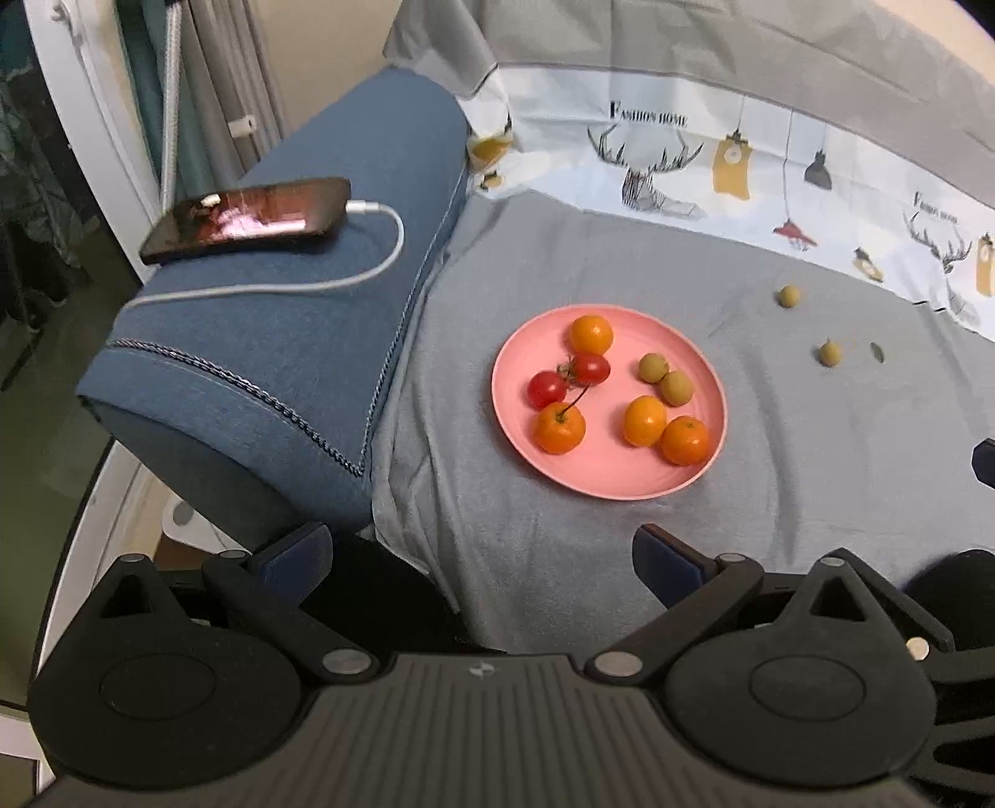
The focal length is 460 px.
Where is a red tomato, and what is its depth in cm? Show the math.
Pixel: (547, 388)
Edges: (526, 396), (565, 380)
Size in the image = √((565 − 526)² + (396 − 380)²) = 42 px
True size ≈ 3.4 cm
Distance = focal length × true size ÷ size in the image = 460 × 3.4 ÷ 42 = 37.2 cm
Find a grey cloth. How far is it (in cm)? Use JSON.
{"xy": [855, 455], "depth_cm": 34.3}
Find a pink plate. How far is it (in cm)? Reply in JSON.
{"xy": [602, 467], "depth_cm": 35.1}
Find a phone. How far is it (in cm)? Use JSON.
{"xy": [288, 214], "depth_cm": 28.0}
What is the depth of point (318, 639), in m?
0.065
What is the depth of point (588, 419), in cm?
37.4
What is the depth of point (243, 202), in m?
0.290
